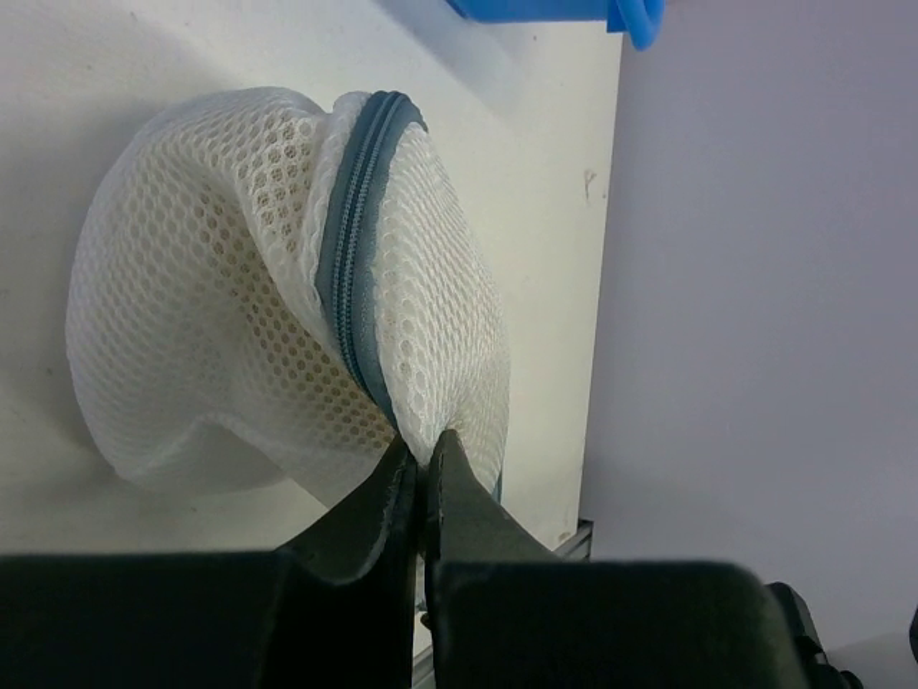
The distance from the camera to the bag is 164 mm.
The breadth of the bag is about 119 mm.
